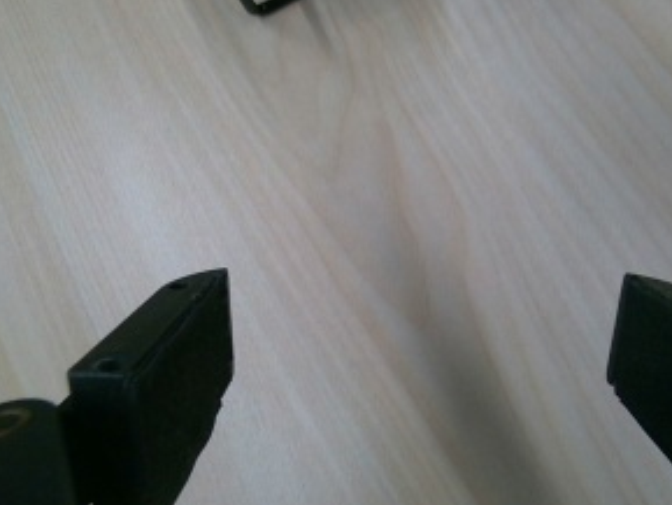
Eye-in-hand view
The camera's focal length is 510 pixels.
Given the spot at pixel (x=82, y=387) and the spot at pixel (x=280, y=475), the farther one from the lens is the spot at pixel (x=280, y=475).
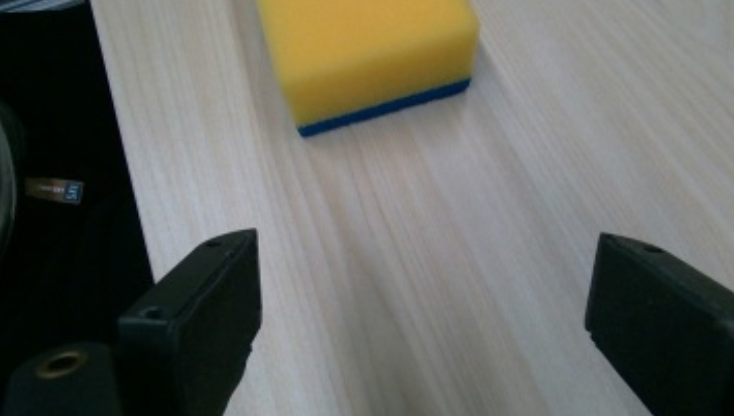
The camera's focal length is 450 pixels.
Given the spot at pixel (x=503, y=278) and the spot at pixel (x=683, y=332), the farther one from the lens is the spot at pixel (x=503, y=278).
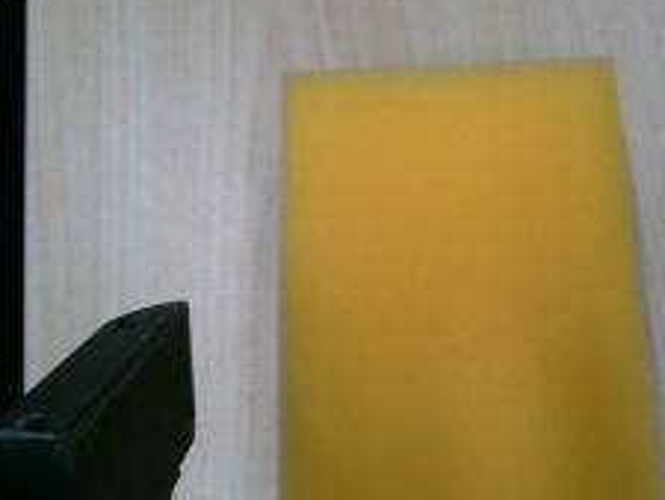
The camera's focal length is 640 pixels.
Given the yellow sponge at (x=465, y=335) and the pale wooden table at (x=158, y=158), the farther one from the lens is the pale wooden table.
